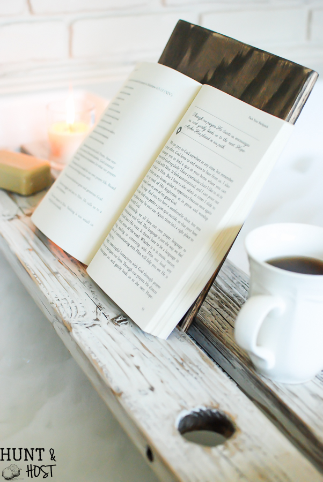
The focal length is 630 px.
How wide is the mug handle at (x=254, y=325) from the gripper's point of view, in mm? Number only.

34

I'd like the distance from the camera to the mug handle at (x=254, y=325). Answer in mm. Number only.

456

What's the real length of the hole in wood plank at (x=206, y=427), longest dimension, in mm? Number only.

44

